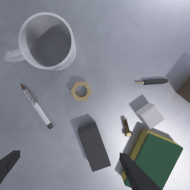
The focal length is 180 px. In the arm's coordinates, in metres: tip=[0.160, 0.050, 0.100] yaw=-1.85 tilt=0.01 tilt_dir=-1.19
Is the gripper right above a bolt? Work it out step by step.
Bolt: pixel (126, 128)
Going straight down, the gripper lands at: (76, 111)
Gap right in the image ≈ 0.092 m
Gap up in the image ≈ -0.028 m
Image right, in the arm's axes = (cos(yaw), sin(yaw)) = (cos(-1.85), sin(-1.85)) = (-0.276, -0.961)
Image up, in the arm's axes = (-sin(yaw), cos(yaw)) = (0.961, -0.276)
Move = gap right · image right + gap up · image up = 0.092 · (-0.276, -0.961) + (-0.028) · (0.961, -0.276) = (-0.052, -0.081) m
Goal = tip + move = (0.160, 0.050) + (-0.052, -0.081) = (0.108, -0.031) m
Length of the move = √((-0.052)² + (-0.081)²) = 0.096 m
Lined up (within 0.02 m)? 0.096 ≥ 0.02, so no
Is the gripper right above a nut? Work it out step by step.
Nut: pixel (81, 97)
Going straight down, the gripper lands at: (76, 111)
Gap right in the image ≈ 0.010 m
Gap up in the image ≈ 0.027 m
Image right, in the arm's axes = (cos(yaw), sin(yaw)) = (cos(-1.85), sin(-1.85)) = (-0.276, -0.961)
Image up, in the arm's axes = (-sin(yaw), cos(yaw)) = (0.961, -0.276)
Move = gap right · image right + gap up · image up = 0.010 · (-0.276, -0.961) + 0.027 · (0.961, -0.276) = (0.023, -0.017) m
Goal = tip + move = (0.160, 0.050) + (0.023, -0.017) = (0.183, 0.033) m
Length of the move = √(0.023² + (-0.017)²) = 0.029 m
Lined up (within 0.02 m)? 0.029 ≥ 0.02, so no
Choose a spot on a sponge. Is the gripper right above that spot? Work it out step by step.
Sponge: pixel (155, 157)
Going straight down, the gripper lands at: (76, 111)
Gap right in the image ≈ 0.137 m
Gap up in the image ≈ -0.073 m
Image right, in the arm's axes = (cos(yaw), sin(yaw)) = (cos(-1.85), sin(-1.85)) = (-0.276, -0.961)
Image up, in the arm's axes = (-sin(yaw), cos(yaw)) = (0.961, -0.276)
Move = gap right · image right + gap up · image up = 0.137 · (-0.276, -0.961) + (-0.073) · (0.961, -0.276) = (-0.108, -0.112) m
Goal = tip + move = (0.160, 0.050) + (-0.108, -0.112) = (0.052, -0.062) m
Length of the move = √((-0.108)² + (-0.112)²) = 0.156 m
Lined up (within 0.02 m)? 0.156 ≥ 0.02, so no
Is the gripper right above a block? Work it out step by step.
Block: pixel (93, 147)
Going straight down, the gripper lands at: (76, 111)
Gap right in the image ≈ 0.032 m
Gap up in the image ≈ -0.055 m
Image right, in the arm's axes = (cos(yaw), sin(yaw)) = (cos(-1.85), sin(-1.85)) = (-0.276, -0.961)
Image up, in the arm's axes = (-sin(yaw), cos(yaw)) = (0.961, -0.276)
Move = gap right · image right + gap up · image up = 0.032 · (-0.276, -0.961) + (-0.055) · (0.961, -0.276) = (-0.062, -0.016) m
Goal = tip + move = (0.160, 0.050) + (-0.062, -0.016) = (0.098, 0.034) m
Length of the move = √((-0.062)² + (-0.016)²) = 0.064 m
Lined up (within 0.02 m)? 0.064 ≥ 0.02, so no
